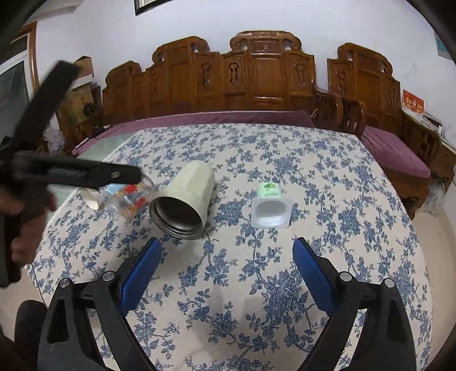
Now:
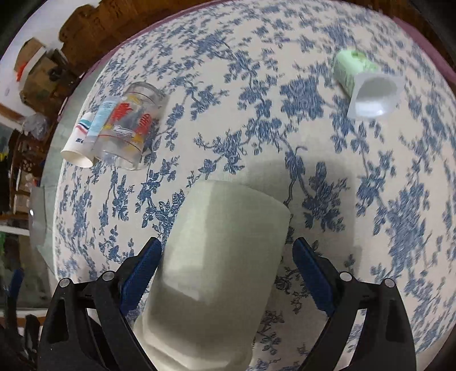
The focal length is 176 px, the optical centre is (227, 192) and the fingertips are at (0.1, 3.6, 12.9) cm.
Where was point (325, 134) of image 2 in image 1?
[233, 234]
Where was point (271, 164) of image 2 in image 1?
[195, 245]
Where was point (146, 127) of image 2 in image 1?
[141, 205]
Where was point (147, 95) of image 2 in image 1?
[147, 185]
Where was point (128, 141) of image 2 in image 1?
[128, 207]
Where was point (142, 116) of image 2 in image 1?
[140, 197]
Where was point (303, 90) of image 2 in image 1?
[233, 208]
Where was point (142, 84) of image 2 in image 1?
[147, 177]
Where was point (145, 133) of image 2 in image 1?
[138, 207]
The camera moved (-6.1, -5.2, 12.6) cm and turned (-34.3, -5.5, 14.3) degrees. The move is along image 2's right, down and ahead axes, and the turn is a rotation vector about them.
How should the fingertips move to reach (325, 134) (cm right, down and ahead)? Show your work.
Same point in image 1: (233, 234)
Lens distortion: too large to triangulate
Depth ≈ 14.1 cm
Right of the camera ≈ 9.4 cm
Down from the camera ≈ -5.5 cm
Offset = (right, down, depth) - fingertips = (9.4, -5.5, 14.1) - (0.1, 3.6, 12.9) = (9.3, -9.1, 1.2) cm
Between the fingers? no
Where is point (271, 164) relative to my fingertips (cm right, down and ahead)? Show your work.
Same point in image 1: (195, 245)
Lens distortion: small
With the camera's turn undone = (195, 245) rotated by (34.3, 5.5, -14.3) degrees = (213, 142)
Parallax in x = 213 - 271 = -58 px
Pixels from centre = 213 - 227 = -14 px
Depth = (focal length × move right - pixels from centre × move ahead) / parallax = (176 × (-6.1) - (-14) × 12.6) / (-58) = (-1073.6 - (-176.4)) / (-58) = -897.2 / (-58) = 15.5 cm
Right of the camera ≈ 4.0 cm
Down from the camera ≈ -2.5 cm
Offset = (right, down, depth) - fingertips = (4.0, -2.5, 15.5) - (0.1, 3.6, 12.9) = (3.9, -6.1, 2.6) cm
Between the fingers? no
